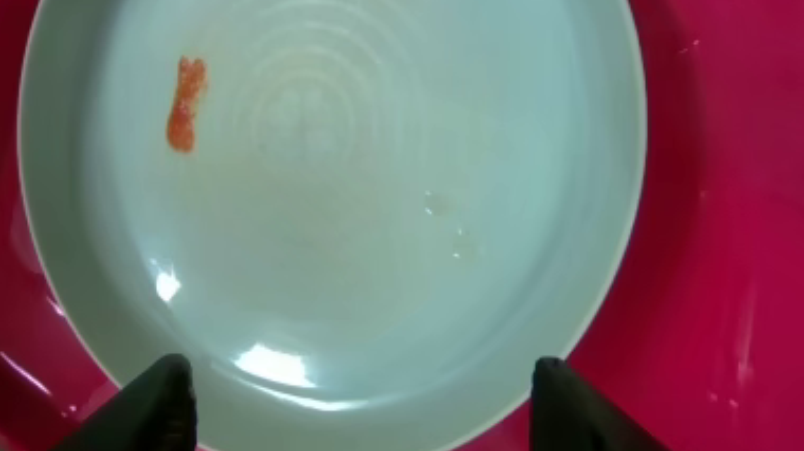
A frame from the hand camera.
Could you estimate how far the plate at column 333, row 85 is from the fingertips of the gripper? Give it in cm. No need to be exact.
=> Roughly 11 centimetres.
